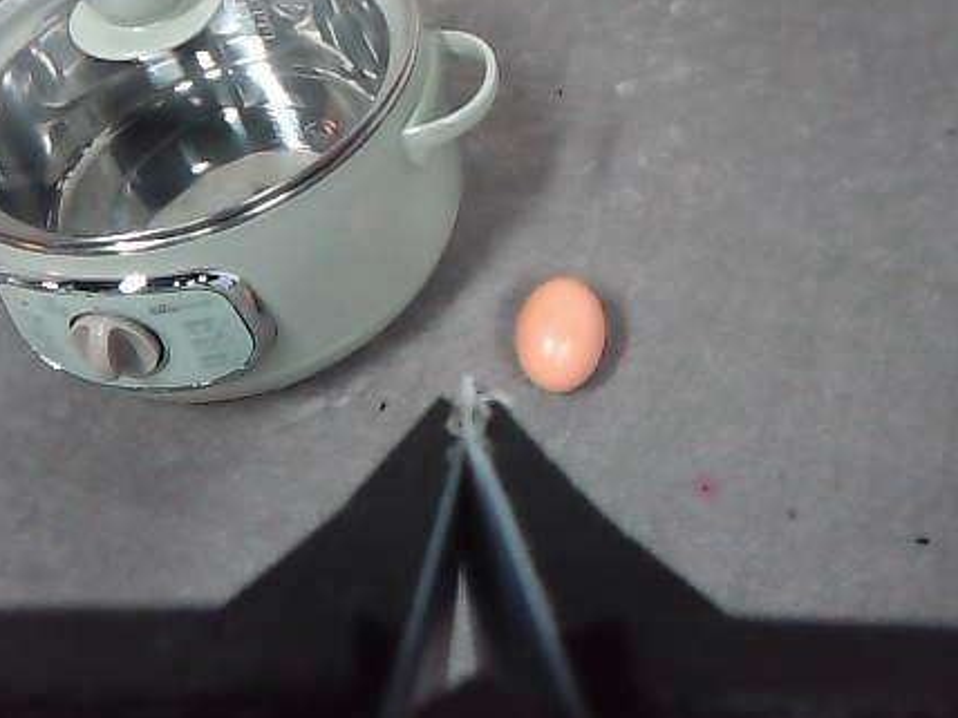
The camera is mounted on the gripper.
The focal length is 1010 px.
Input: Trimming the image upward from its lower edge, which of the egg at pixel (560, 334) or the lid at pixel (182, 70) is the first to be trimmed off?
Output: The egg.
Input: If the egg at pixel (560, 334) were shoved sideways into the knob at pixel (117, 345), which side of the egg at pixel (560, 334) would take the hit, left or right, as the camera sees it?
Output: Left.
Input: Which direction, left or right as seen by the camera, moves the knob at pixel (117, 345) horizontally farther from the egg at pixel (560, 334)?
Output: Left.
Input: A crop window starts centred on the image; to move it farther from the lid at pixel (182, 70), should it slide left or right?
Output: Right.
Input: If this photo were flipped upside down, would the egg at pixel (560, 334) appear above the lid at pixel (182, 70)?
Output: Yes.
